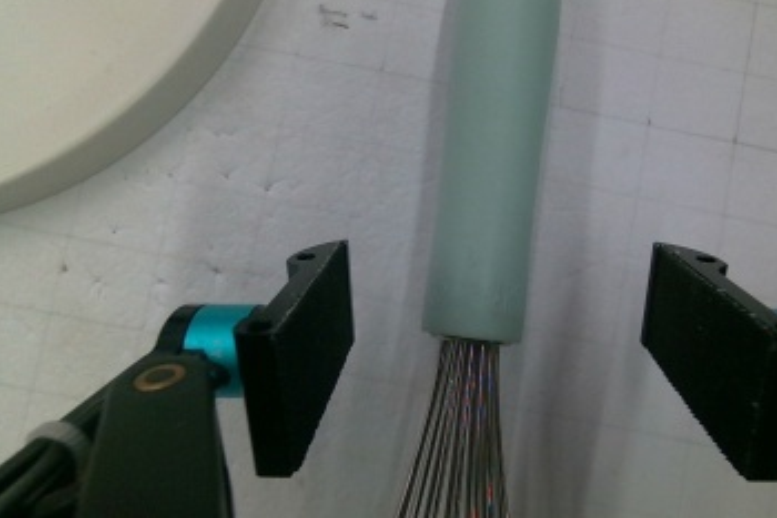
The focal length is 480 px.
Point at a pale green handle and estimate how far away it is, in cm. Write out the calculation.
Location: (507, 12)
Edge pixels: (445, 155), (537, 164)
Apparent span = sqrt((537 - 445)^2 + (164 - 155)^2) = 92 px
Real span: about 2.1 cm
Distance from the camera = focal length * real span / apparent span = 480 * 2.1 / 92 = 11.0 cm
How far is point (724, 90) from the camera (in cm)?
12.8
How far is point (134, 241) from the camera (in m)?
0.123
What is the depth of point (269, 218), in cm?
12.4
